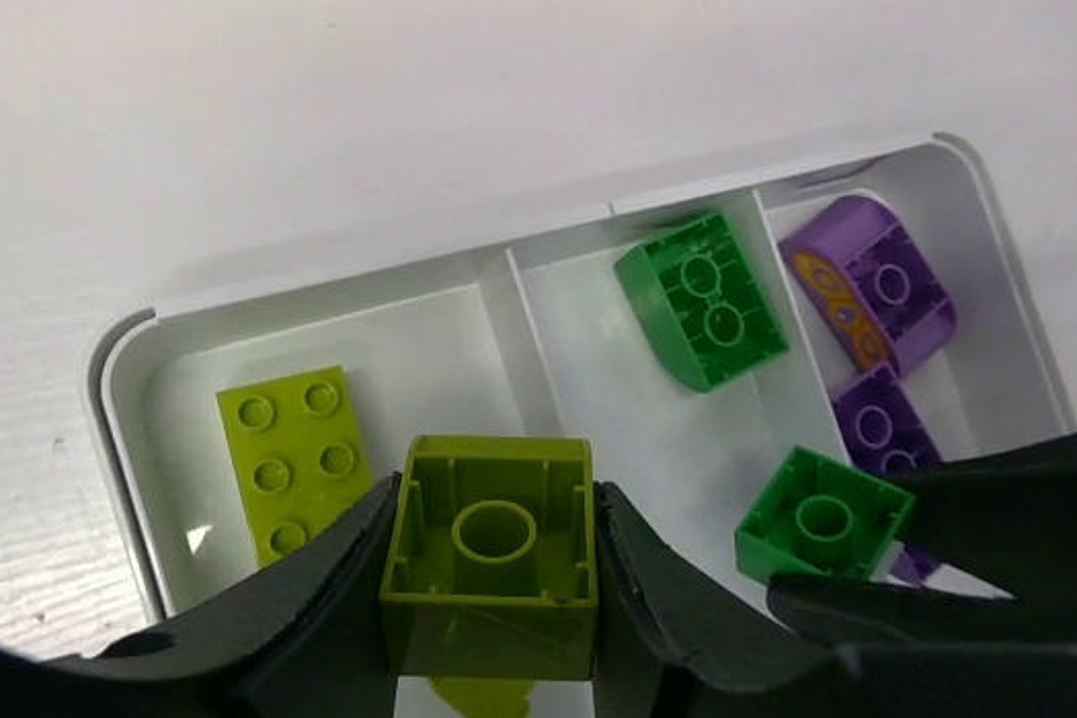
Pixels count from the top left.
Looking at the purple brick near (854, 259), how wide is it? about 37 mm
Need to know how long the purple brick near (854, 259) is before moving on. about 59 mm
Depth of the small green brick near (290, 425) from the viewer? about 201 mm
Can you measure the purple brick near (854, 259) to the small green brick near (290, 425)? about 179 mm
